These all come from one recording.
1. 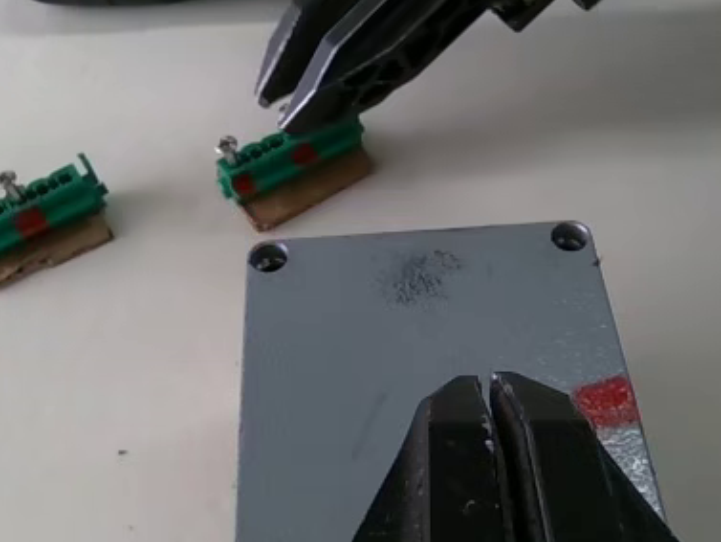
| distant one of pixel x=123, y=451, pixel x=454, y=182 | pixel x=454, y=182 |
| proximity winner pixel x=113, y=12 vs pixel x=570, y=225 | pixel x=570, y=225 |
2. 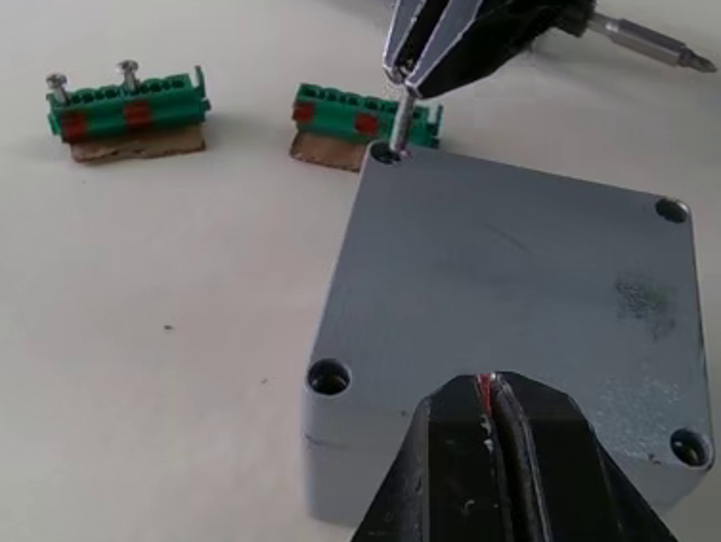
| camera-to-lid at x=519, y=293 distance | 15.1 centimeters |
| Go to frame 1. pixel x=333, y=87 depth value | 21.4 centimeters |
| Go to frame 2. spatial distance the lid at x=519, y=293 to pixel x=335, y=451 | 4.8 centimeters |
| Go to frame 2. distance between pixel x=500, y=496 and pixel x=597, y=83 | 26.0 centimeters |
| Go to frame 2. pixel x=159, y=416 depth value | 19.1 centimeters |
